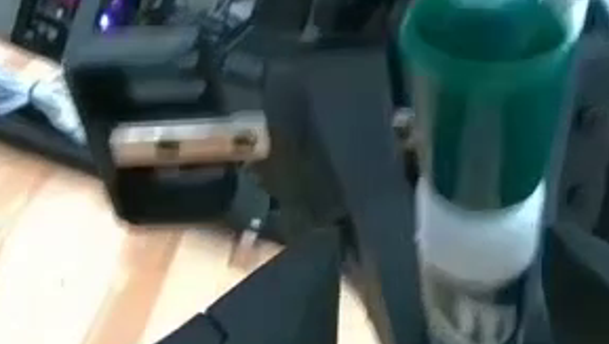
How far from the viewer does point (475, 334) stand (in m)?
0.10

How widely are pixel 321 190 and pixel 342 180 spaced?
0.01 metres

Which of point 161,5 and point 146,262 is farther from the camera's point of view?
point 161,5

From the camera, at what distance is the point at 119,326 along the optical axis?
0.50 m

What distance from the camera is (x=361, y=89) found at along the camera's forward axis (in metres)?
0.15

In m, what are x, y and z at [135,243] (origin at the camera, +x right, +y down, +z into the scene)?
(-0.135, 0.058, 0.580)

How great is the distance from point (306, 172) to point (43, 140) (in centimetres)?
53.5

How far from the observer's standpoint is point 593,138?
16.4 cm

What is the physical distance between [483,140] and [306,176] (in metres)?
0.07

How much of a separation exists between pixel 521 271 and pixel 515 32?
41 millimetres

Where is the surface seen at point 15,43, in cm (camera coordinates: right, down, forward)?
(-99.6, -45.2, 249.0)

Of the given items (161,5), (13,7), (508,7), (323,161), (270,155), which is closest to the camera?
(508,7)

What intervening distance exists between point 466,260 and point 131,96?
11.8 centimetres

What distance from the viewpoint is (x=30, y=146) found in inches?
24.72

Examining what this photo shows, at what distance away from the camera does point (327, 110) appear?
0.14 m

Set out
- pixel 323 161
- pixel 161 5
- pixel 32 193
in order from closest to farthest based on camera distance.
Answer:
pixel 323 161 < pixel 32 193 < pixel 161 5

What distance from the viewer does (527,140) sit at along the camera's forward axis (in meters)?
0.07

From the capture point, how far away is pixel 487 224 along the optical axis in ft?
0.28

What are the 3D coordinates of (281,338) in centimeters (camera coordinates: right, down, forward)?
(-0.2, 1.7, 7.1)

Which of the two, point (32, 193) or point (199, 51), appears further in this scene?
point (32, 193)

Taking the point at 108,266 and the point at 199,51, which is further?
the point at 108,266

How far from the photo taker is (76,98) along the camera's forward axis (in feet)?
0.61
